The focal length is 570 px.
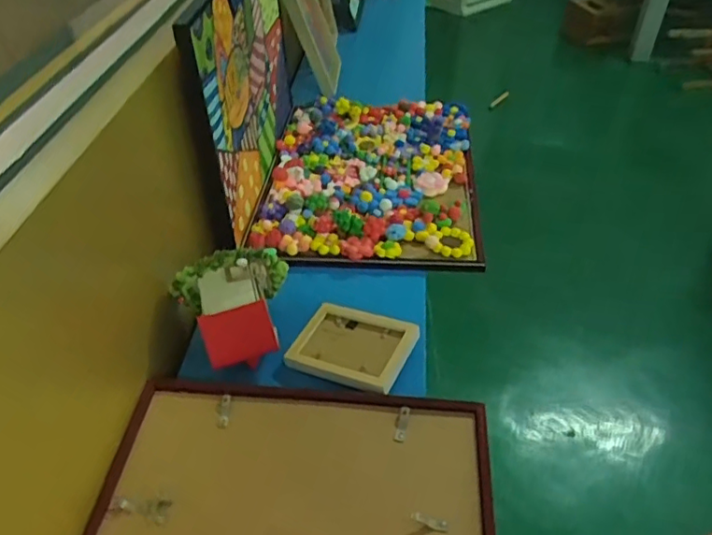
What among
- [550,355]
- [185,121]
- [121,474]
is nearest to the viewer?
[121,474]

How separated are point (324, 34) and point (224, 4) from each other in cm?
60.8

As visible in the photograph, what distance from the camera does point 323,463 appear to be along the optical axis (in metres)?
0.64

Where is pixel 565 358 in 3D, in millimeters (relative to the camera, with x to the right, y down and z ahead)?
(608, 264, 1663)

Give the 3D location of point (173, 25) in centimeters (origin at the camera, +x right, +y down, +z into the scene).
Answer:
(-21.4, -28.3, 67.1)

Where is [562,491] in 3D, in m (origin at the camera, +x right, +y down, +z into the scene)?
(0.507, 0.549, 1.406)

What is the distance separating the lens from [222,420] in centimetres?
68.7

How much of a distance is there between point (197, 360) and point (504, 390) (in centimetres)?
111.4

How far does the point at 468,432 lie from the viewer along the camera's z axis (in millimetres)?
676

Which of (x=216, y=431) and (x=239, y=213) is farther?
(x=239, y=213)

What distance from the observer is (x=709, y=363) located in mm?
1711

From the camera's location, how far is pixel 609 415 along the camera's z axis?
1546 mm

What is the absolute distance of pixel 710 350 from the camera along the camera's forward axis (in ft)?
5.74

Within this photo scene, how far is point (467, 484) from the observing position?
632 mm

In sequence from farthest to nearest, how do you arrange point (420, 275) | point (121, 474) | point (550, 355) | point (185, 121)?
1. point (550, 355)
2. point (420, 275)
3. point (185, 121)
4. point (121, 474)

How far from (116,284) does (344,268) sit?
34.3cm

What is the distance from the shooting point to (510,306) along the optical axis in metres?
2.01

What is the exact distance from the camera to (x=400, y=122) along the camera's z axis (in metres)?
1.18

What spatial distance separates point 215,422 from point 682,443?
1319mm

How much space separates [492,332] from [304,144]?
1061 mm

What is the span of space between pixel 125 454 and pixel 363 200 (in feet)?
1.78

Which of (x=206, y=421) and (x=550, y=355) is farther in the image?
(x=550, y=355)

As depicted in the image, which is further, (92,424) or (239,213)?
(239,213)
